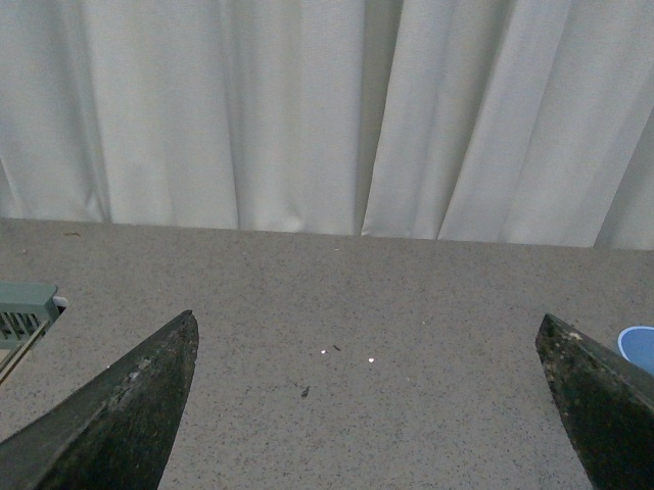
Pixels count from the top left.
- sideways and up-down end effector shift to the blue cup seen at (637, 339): 0.273 m right, then 0.183 m down
